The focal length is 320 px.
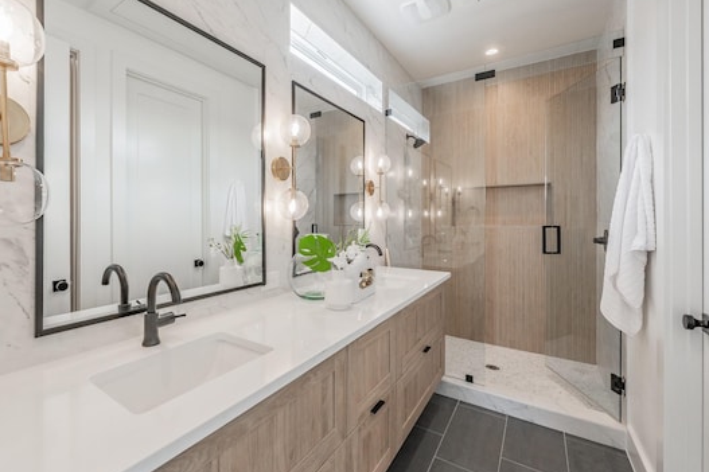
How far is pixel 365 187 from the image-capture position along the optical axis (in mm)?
2501

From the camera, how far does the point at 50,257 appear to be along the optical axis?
0.88m

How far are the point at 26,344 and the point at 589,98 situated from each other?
11.3 feet

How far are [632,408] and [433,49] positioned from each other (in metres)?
2.84

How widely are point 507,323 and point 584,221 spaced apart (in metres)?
1.18

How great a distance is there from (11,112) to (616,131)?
292 centimetres

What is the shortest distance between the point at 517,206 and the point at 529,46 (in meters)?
1.38

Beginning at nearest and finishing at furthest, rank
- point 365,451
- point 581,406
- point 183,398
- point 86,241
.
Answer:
point 183,398 → point 86,241 → point 365,451 → point 581,406

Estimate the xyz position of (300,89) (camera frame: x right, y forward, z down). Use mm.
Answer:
(-314, 1801, -840)

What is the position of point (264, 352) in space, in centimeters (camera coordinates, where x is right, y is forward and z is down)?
(-30, 106, 39)

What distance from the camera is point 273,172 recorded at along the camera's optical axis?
163 centimetres

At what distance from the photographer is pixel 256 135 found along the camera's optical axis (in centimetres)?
153

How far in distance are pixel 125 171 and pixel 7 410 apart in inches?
28.4

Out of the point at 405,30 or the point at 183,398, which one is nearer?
the point at 183,398

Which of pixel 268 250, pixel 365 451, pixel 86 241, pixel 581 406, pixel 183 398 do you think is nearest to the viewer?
pixel 183 398

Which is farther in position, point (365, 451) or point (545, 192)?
point (545, 192)

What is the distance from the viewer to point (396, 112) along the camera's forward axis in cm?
294

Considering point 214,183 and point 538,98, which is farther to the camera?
point 538,98

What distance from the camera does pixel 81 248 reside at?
0.95m

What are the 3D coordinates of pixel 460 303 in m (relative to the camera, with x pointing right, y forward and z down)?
(0.98, 3.09, 0.62)

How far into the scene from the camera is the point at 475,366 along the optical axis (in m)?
2.66

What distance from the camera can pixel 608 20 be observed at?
2455 millimetres

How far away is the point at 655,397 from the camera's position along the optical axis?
5.02 ft
